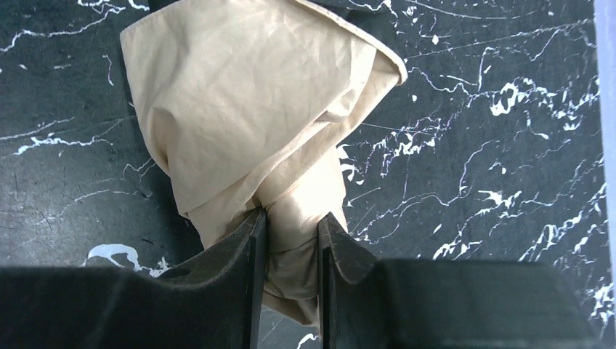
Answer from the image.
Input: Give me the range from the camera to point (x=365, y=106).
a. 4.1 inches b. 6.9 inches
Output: a
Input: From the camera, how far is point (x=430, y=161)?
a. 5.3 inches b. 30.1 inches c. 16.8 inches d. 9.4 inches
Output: d
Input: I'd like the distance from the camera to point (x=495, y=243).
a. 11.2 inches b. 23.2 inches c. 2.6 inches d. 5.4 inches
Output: a
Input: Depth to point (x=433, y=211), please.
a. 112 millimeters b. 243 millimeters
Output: b
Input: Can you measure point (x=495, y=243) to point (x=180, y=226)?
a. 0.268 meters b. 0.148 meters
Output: a
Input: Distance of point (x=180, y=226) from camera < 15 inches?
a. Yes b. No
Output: a
